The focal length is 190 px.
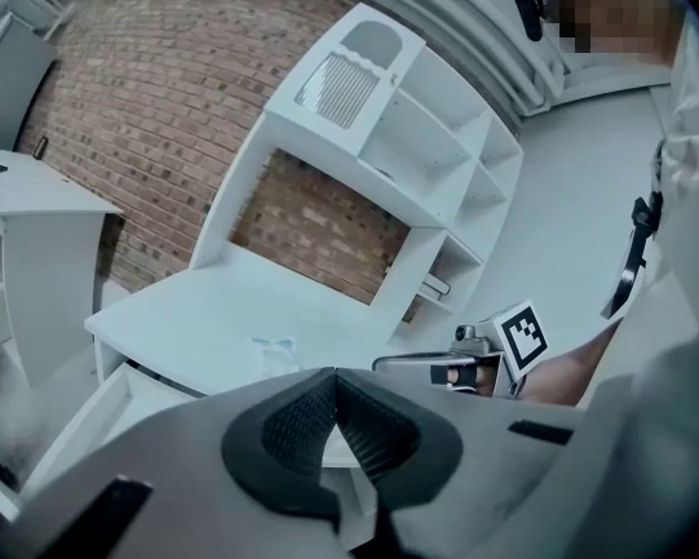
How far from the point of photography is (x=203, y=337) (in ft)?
0.947

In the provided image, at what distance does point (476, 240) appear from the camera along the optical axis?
0.841 m

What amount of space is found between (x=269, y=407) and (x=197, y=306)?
41.8 centimetres

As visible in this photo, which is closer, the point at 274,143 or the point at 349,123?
the point at 349,123

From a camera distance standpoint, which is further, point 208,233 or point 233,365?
point 208,233

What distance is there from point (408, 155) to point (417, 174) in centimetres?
10.0

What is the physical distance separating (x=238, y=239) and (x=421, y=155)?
0.917 m

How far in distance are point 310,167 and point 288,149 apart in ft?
0.458

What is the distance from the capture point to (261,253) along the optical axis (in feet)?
2.614

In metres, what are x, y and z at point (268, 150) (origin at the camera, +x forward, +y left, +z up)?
(0.607, 0.299, 0.485)

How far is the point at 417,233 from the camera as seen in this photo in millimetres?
825

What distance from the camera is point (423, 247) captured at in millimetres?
758

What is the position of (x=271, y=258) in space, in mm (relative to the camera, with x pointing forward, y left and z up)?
(816, 342, 91)

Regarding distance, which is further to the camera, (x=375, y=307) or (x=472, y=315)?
(x=472, y=315)

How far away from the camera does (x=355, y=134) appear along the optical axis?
1.594ft

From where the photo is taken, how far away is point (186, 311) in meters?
0.315

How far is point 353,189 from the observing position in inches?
30.54

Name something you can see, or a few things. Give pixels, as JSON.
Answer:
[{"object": "drawer", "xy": [91, 416]}]
